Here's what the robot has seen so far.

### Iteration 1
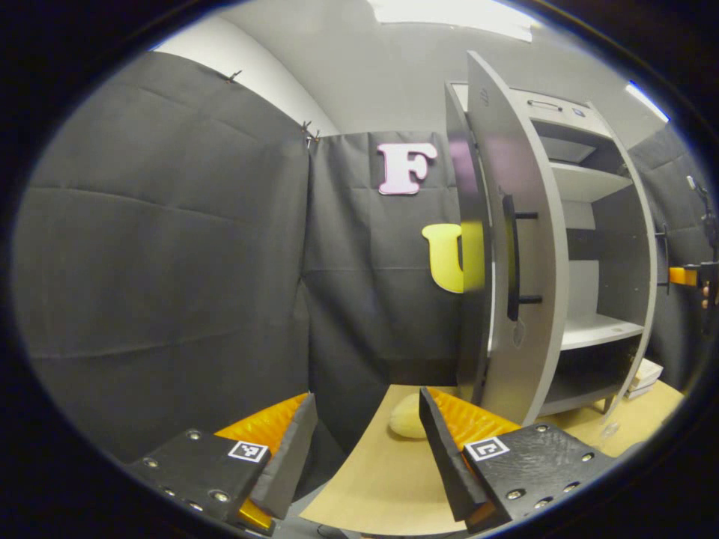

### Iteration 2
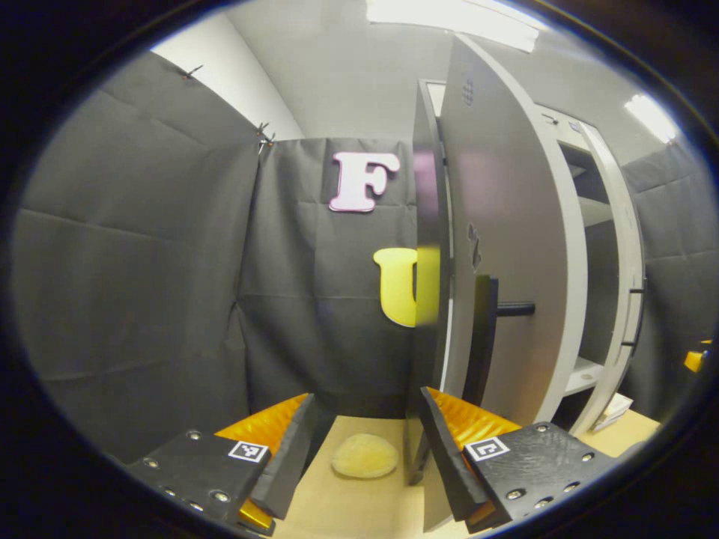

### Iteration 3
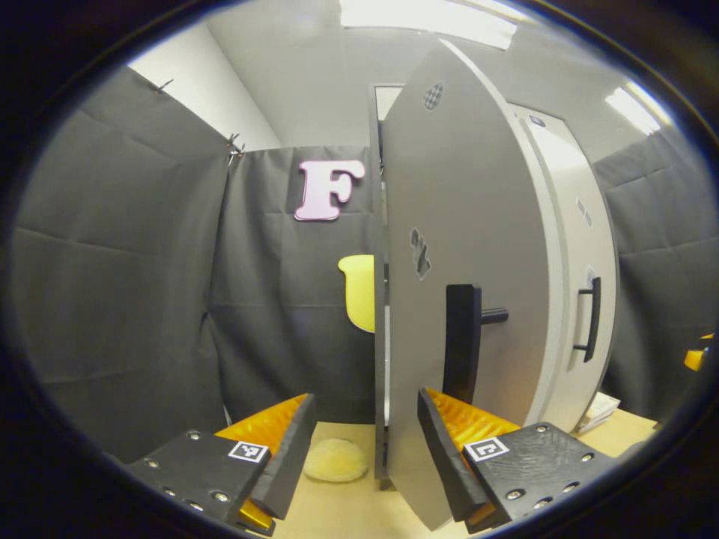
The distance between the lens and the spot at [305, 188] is 0.746 metres.
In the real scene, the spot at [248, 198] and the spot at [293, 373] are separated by 0.655 metres, point to point.
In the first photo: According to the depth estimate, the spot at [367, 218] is 1.005 metres from the camera.
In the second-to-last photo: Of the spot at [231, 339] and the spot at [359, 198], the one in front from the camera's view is the spot at [231, 339].
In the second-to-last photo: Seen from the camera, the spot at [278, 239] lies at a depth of 0.785 metres.
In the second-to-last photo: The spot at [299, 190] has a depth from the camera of 0.808 metres.
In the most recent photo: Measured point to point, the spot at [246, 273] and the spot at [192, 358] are 0.350 metres apart.
